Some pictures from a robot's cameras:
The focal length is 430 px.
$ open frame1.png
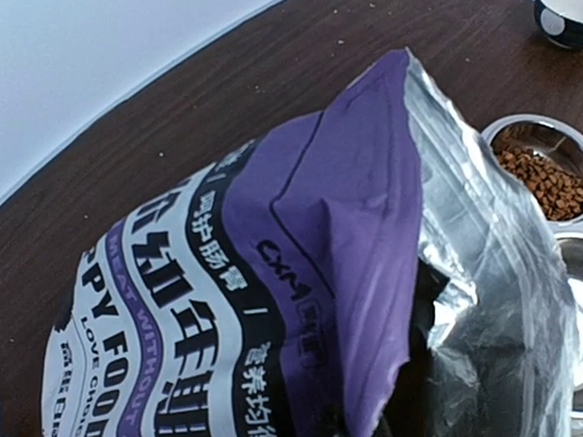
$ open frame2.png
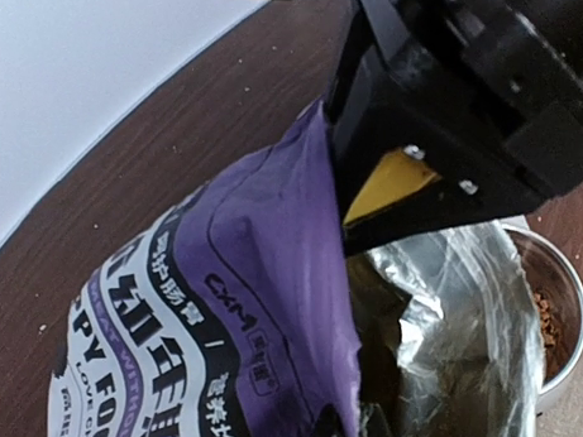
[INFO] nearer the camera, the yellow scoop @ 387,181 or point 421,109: Point 421,109.
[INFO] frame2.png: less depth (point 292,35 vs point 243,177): Point 243,177.
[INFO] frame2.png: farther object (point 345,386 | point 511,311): Point 511,311.
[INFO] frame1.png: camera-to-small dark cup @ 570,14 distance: 46.0cm.
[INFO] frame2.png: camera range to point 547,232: 36.1cm.
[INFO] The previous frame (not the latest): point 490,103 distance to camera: 44.7cm.
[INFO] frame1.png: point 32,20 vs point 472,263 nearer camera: Point 472,263.
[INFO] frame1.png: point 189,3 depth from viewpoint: 54.9cm.
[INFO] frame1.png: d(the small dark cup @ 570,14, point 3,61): 74.6cm.
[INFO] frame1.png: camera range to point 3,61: 41.1cm.
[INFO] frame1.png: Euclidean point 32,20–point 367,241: 51.6cm.
